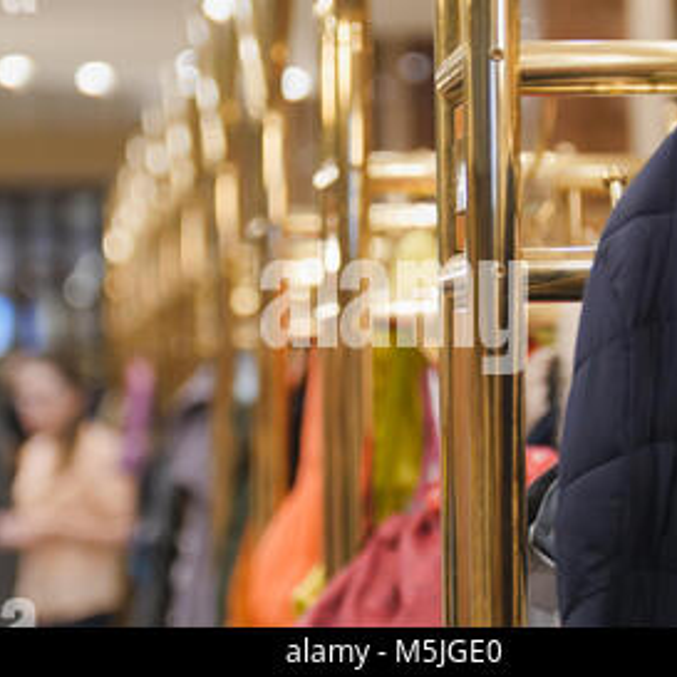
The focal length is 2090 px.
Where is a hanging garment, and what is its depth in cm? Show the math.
Location: (655, 412)
Edges: (646, 621), (675, 130)
Size in pixels = sqrt((675 - 646)^2 + (621 - 130)^2) = 492 px
True size: about 43.7 cm
Distance = focal length * true size / size in pixels = 2090 * 43.7 / 492 = 185.6 cm
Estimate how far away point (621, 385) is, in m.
1.848
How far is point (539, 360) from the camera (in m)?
2.779
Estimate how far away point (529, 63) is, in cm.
193.7
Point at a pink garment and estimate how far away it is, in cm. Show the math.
Location: (400, 569)
Edges: (301, 626), (551, 450)
Size in pixels = sqrt((551 - 301)^2 + (626 - 450)^2) = 306 px
True size: about 36.8 cm
Distance = focal length * true size / size in pixels = 2090 * 36.8 / 306 = 251.3 cm
